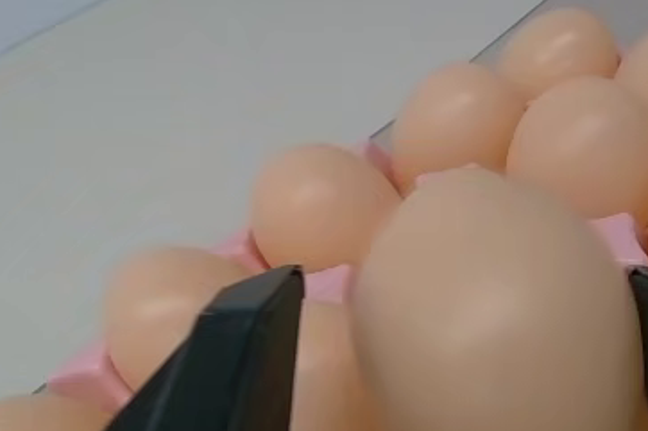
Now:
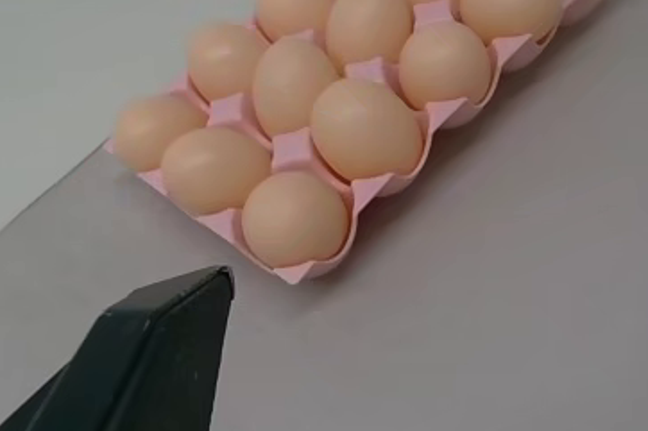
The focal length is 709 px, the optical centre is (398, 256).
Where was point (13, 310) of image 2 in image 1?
out of view
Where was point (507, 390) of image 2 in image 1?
out of view
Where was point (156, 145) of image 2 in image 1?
out of view
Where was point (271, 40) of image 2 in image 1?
hidden
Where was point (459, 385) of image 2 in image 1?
out of view
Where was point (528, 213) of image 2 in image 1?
out of view
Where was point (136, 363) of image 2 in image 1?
on the gripper
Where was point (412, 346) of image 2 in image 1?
out of view
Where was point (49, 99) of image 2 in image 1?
out of view
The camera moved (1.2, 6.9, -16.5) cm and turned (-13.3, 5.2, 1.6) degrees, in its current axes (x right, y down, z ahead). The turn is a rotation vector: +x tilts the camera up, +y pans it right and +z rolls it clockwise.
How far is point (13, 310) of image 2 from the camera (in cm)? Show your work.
In image 1: out of view, so can't triangulate
Depth ≈ 30.8 cm
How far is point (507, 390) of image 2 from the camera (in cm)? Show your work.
In image 1: out of view, so can't triangulate
Depth ≈ 23.5 cm
